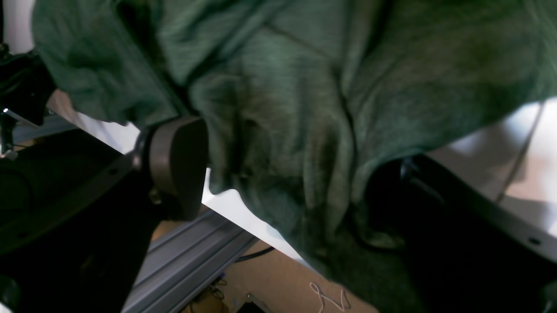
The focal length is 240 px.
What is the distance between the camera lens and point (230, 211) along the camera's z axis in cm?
19.1

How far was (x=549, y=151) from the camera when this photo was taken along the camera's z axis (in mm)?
73
